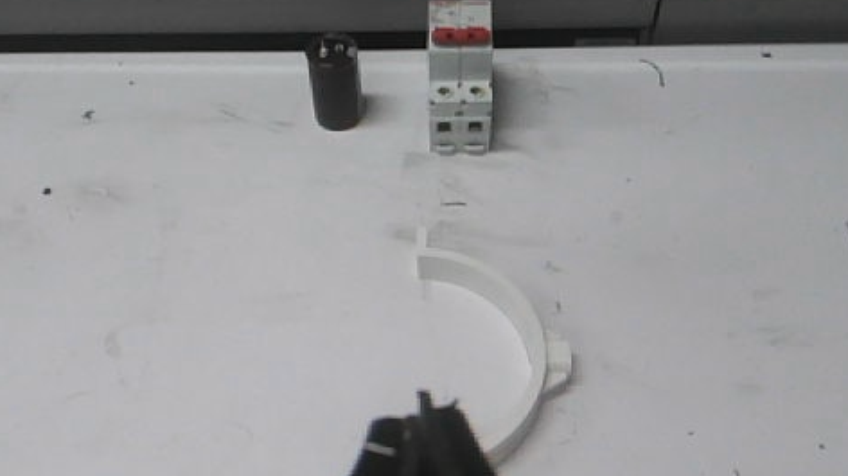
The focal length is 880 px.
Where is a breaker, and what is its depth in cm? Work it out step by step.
Location: (460, 78)
Opposite edges: (460, 0), (460, 151)
Apparent span = 151 - 0 = 151 px
Physical span ≈ 8.3 cm
Distance from the camera = focal length × physical span / apparent span = 880 × 8.3 / 151 = 48.4 cm
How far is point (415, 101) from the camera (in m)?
0.544
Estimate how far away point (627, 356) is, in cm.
42.5
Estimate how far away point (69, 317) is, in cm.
45.2
